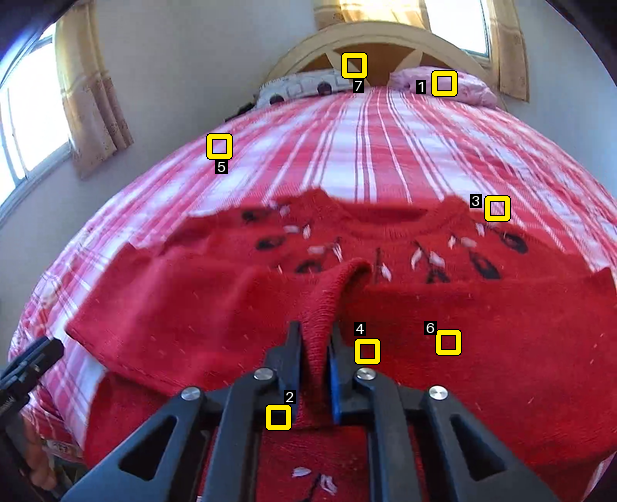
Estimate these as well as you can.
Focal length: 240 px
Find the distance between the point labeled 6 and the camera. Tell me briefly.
10.7cm or so.
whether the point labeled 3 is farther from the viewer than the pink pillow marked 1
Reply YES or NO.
NO.
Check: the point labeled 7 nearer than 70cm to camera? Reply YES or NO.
NO.
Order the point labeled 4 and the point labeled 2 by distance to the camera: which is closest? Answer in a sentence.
It looks like the point labeled 2 is nearer.
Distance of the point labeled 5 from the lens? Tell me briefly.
About 54.5cm.
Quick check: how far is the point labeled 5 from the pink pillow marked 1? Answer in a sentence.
I get 112.8cm.
